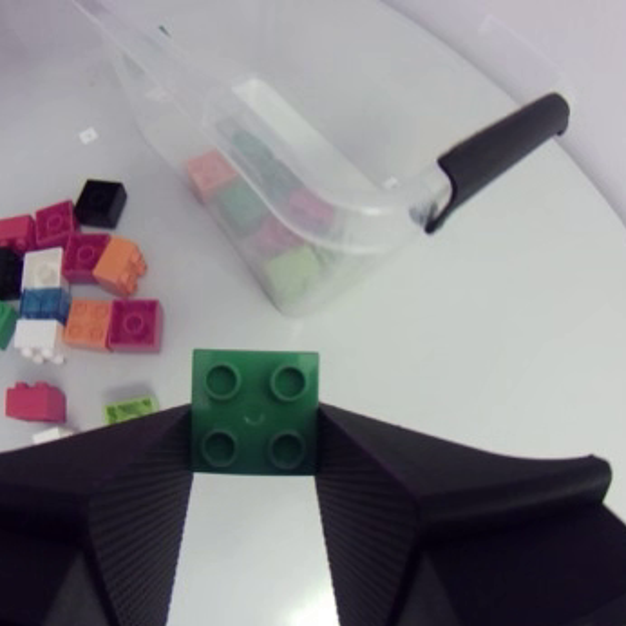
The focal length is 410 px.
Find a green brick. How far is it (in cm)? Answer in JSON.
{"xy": [254, 411], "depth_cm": 9.3}
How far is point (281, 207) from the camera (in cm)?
11.9
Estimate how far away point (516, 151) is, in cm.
12.2
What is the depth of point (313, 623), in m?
0.209
